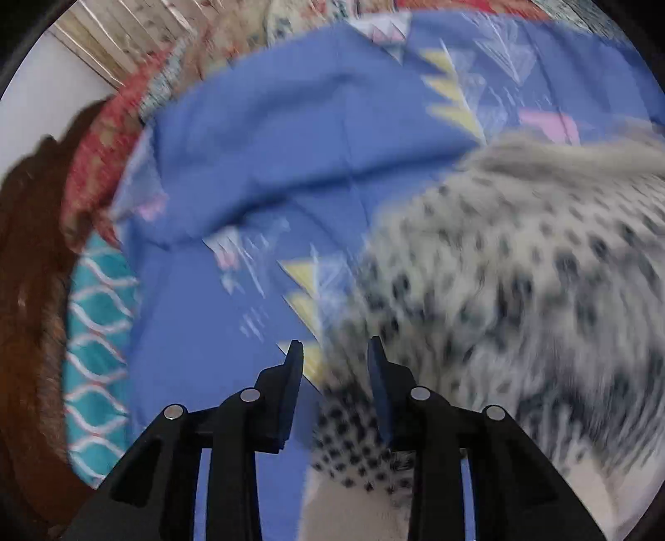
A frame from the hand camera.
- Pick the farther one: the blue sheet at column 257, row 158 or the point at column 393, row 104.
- The blue sheet at column 257, row 158.
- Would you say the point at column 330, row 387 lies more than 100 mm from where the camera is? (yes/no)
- Yes.
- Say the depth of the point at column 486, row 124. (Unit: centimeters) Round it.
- 19 cm.
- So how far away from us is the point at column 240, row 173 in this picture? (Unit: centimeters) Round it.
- 29 cm.
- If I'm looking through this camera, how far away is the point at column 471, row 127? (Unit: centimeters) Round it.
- 20 cm.
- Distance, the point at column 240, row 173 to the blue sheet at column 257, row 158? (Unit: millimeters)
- 30 mm.
